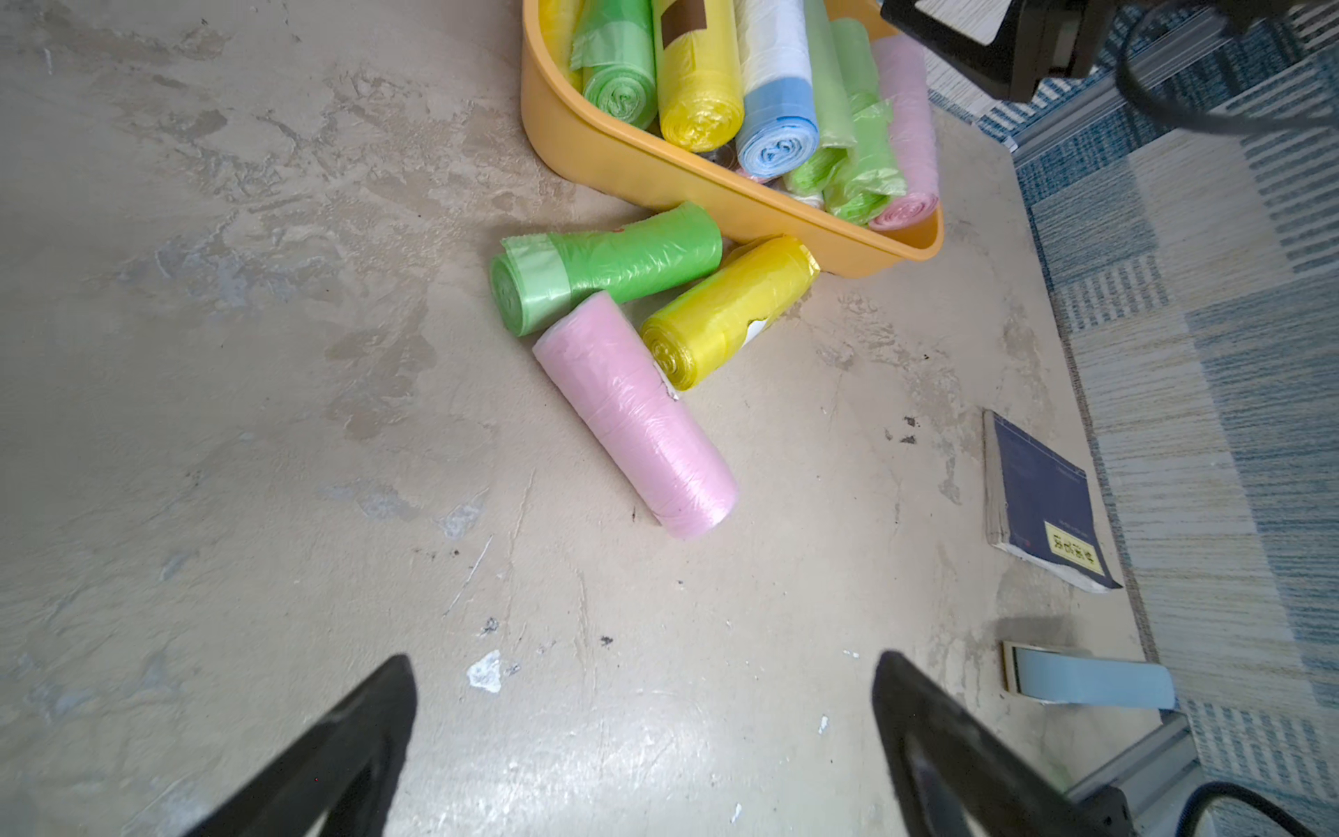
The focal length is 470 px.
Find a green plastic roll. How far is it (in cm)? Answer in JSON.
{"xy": [551, 268], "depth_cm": 24.6}
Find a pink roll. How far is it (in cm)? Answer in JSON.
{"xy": [593, 353], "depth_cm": 24.3}
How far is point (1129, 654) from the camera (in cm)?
50.9
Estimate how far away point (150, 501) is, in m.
0.182
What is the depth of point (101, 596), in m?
0.171
